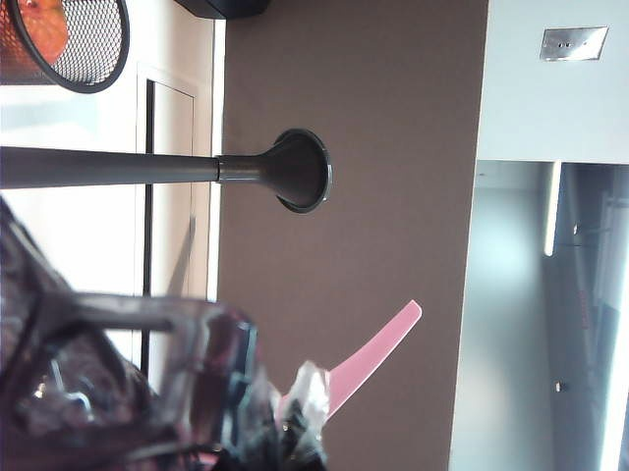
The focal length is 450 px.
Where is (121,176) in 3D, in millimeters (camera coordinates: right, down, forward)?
(-103, -30, 232)

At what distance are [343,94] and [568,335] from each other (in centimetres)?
505.7

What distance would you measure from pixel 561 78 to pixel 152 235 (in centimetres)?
188.2

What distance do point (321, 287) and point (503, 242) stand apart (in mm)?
4753

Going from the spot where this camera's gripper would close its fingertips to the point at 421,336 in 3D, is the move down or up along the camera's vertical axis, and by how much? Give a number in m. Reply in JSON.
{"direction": "down", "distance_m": 0.084}

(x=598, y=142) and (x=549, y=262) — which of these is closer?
(x=598, y=142)

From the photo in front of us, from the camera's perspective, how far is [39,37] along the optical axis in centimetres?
26.2

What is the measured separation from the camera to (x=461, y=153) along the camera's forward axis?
0.500 meters

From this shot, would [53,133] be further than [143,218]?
No

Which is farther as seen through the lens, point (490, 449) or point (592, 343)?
point (490, 449)

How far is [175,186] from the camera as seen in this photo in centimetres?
53.4

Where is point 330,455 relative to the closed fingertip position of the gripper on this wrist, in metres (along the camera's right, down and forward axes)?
(0.023, 0.249, 0.483)

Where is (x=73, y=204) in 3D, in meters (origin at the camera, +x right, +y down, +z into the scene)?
(-0.212, -0.025, 0.387)

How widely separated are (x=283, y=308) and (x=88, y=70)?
1.250ft

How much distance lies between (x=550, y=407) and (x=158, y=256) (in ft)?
17.582

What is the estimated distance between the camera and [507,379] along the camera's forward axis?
4.920m

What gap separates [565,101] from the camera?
1866 mm

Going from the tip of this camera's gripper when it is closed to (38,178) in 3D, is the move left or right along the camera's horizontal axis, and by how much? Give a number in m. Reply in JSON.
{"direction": "left", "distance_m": 0.125}

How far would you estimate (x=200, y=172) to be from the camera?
0.251 metres

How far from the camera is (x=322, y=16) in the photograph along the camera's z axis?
0.539 metres

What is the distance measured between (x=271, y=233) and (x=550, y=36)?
5.665 feet

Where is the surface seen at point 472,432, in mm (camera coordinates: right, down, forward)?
(1704, 2224, 5033)

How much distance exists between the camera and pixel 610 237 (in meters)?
4.275

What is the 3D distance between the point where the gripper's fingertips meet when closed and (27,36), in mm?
233

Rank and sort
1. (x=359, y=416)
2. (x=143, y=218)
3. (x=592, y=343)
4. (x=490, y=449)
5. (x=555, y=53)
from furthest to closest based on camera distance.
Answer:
1. (x=490, y=449)
2. (x=592, y=343)
3. (x=555, y=53)
4. (x=359, y=416)
5. (x=143, y=218)

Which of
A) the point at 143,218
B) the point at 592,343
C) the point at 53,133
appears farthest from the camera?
the point at 592,343

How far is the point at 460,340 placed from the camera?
520mm
